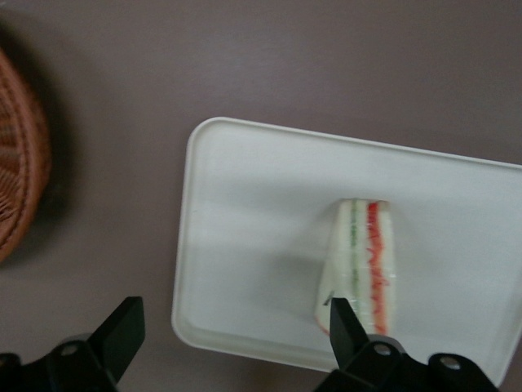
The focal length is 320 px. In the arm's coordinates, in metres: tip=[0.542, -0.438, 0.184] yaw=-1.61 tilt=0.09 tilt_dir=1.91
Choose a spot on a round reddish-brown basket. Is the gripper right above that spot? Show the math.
Round reddish-brown basket: at (24, 132)
Where the gripper would land: (265, 215)
Error right in the image ≈ -0.211 m
Error up in the image ≈ 0.089 m
Image right, in the arm's axes = (cos(yaw), sin(yaw)) = (cos(-1.61), sin(-1.61)) = (-0.039, -0.999)
Image up, in the arm's axes = (-sin(yaw), cos(yaw)) = (0.999, -0.039)
Move = error right · image right + error up · image up = -0.211 · (-0.039, -0.999) + 0.089 · (0.999, -0.039) = (0.097, 0.207) m
New position = tip + move = (0.542, -0.438) + (0.097, 0.207) = (0.639, -0.231) m
Length of the move = √(0.097² + 0.207²) = 0.229 m
Lined up (within 0.02 m)? 0.229 ≥ 0.02, so no
